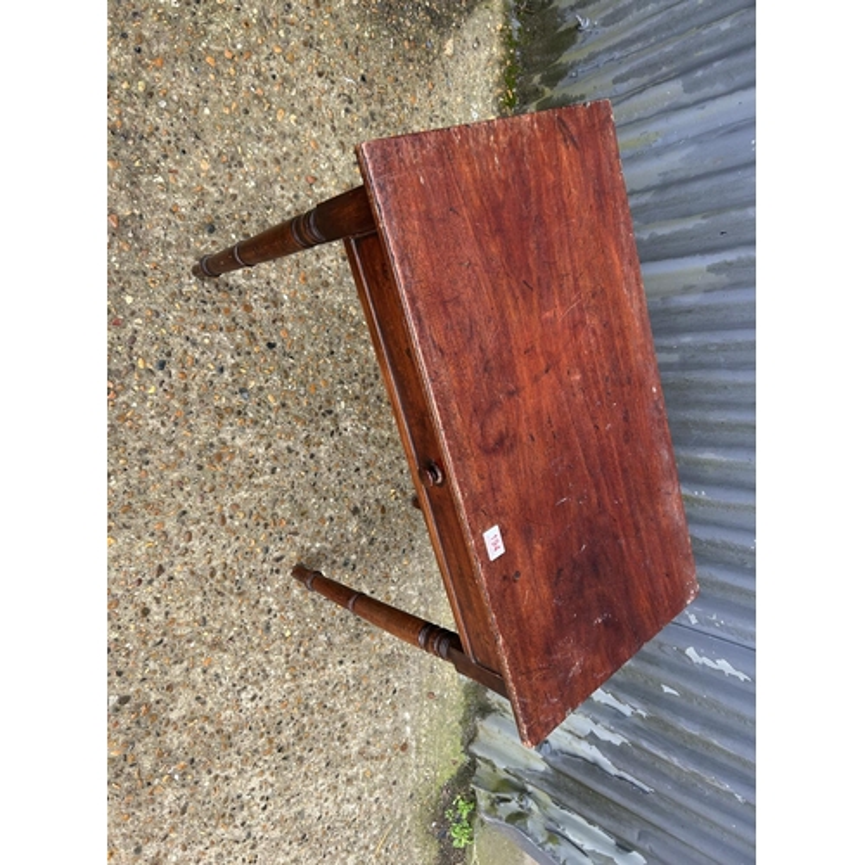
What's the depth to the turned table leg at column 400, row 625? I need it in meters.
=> 1.75 meters
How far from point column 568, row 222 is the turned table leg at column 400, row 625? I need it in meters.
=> 0.79 meters
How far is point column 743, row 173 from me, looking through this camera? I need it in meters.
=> 1.98 meters
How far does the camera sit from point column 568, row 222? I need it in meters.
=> 1.54 meters
